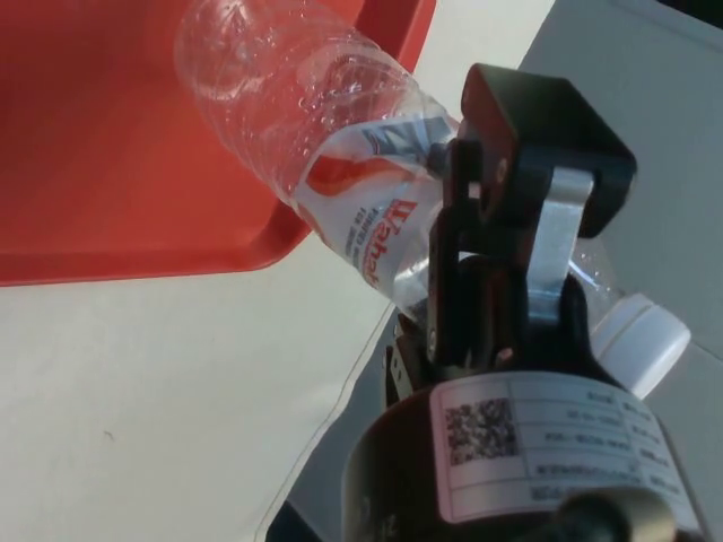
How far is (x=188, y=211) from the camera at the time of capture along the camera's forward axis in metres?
0.382

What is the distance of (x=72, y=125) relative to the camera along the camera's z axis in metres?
0.301

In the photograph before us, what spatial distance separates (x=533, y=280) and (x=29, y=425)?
352 millimetres

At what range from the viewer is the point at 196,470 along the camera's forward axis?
0.566 m

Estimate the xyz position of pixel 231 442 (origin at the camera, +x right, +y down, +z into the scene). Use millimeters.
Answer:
(-112, 134, 580)

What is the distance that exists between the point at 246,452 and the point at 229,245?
25.6cm

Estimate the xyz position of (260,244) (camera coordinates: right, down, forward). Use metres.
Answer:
(-0.066, -0.025, 0.441)

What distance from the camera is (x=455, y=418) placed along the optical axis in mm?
110

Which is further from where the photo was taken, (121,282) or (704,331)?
(704,331)

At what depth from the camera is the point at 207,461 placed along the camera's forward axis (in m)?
0.569

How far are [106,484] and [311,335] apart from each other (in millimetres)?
189

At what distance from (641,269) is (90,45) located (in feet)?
3.126

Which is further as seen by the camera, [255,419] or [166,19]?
[255,419]

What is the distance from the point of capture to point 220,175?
0.385m

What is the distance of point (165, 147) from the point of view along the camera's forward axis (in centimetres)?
34.4

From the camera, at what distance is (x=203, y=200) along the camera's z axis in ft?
1.265

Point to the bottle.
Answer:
(293, 102)

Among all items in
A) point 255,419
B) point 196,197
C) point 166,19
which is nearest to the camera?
point 166,19
